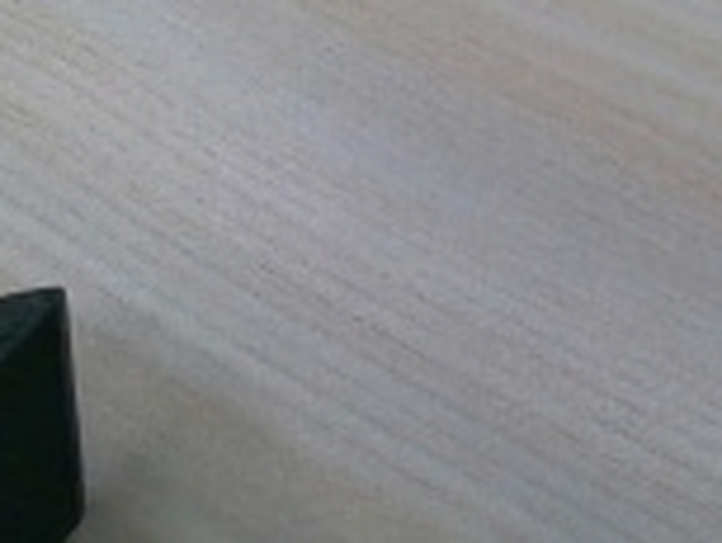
Please report the distance between the lens and the spot at pixel (686, 167). Measure in centimetres. No need to be exact. Leave out the unit.
Answer: 12
The spot at pixel (441, 238) from the spot at pixel (686, 167), distance? Measure in centimetres. No need to be exact. Leave out the unit.
Answer: 3
Give me the direct distance from the spot at pixel (176, 280) to the spot at pixel (587, 158). Measure in centimetres. No need to be exact. Leave out the unit.
Answer: 5
